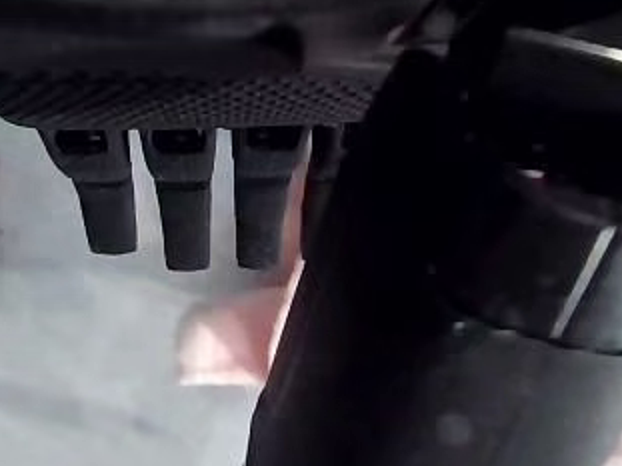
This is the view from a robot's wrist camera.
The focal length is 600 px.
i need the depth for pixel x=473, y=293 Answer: 1.9 inches
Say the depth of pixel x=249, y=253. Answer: 7.5 inches
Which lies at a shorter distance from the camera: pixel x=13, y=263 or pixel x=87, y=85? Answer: Pixel x=87, y=85
